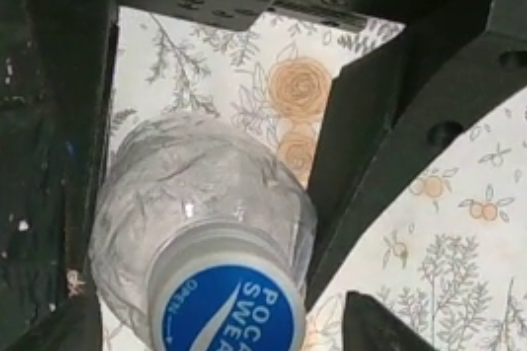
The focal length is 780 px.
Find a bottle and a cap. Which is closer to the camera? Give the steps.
Bottle: pixel (204, 229), depth ≈ 16.4 cm
Cap: pixel (225, 304), depth ≈ 14.4 cm
Compare the depths: 14.4 < 16.4
Closer: cap
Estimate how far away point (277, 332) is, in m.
0.15
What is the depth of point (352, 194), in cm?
19.9
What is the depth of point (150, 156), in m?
0.20
